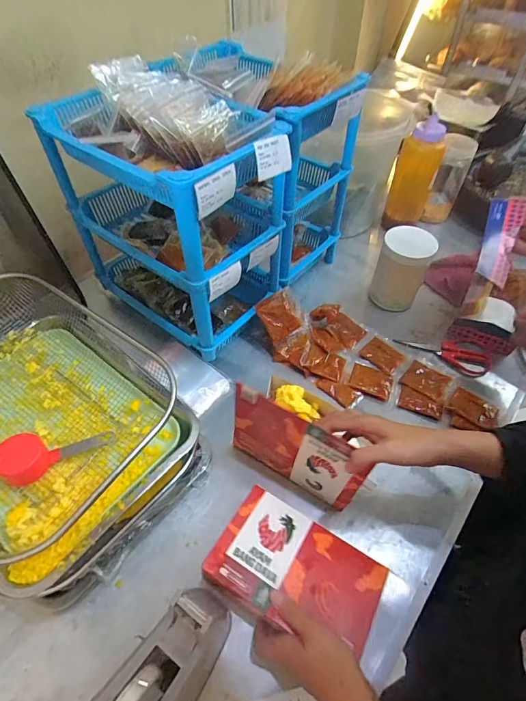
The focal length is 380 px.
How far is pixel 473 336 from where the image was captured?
2.152 feet

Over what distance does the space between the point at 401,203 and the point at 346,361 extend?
550mm

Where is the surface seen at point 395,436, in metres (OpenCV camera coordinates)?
(0.131, 0.085, 0.376)

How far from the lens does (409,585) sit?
1.487 feet

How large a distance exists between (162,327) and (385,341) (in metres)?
0.385

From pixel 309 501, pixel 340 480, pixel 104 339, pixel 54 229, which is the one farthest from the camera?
pixel 54 229

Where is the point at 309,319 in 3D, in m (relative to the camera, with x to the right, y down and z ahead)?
(0.082, -0.055, 0.669)

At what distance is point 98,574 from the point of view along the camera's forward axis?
42.4cm

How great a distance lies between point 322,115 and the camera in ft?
1.817

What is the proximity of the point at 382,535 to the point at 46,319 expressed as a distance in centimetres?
57.0

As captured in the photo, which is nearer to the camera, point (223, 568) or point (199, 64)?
point (223, 568)

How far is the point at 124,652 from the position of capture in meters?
0.407

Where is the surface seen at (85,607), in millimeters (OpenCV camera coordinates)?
(-199, 287, 427)

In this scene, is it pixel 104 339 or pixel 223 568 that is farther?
pixel 104 339

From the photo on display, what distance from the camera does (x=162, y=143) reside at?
0.493 m

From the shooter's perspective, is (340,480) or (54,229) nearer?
(340,480)

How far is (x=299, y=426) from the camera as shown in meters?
0.416

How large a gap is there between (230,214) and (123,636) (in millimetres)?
569

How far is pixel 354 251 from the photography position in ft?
2.605

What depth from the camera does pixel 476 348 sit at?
65.5 centimetres

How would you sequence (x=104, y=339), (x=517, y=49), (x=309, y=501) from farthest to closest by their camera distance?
(x=517, y=49) > (x=104, y=339) > (x=309, y=501)

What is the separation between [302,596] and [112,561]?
21.7 centimetres

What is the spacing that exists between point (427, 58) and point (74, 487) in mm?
1493
